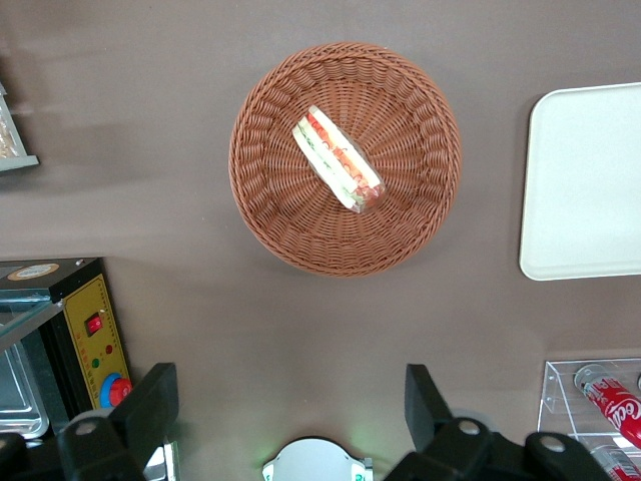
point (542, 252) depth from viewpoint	56.7 cm
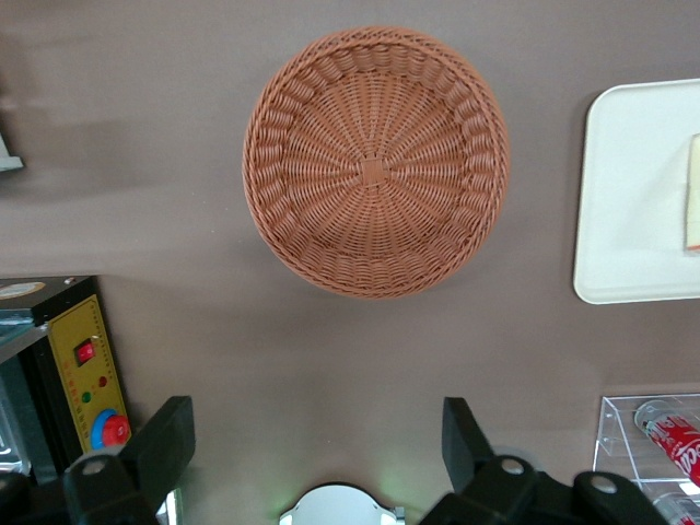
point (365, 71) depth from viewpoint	47.0 cm
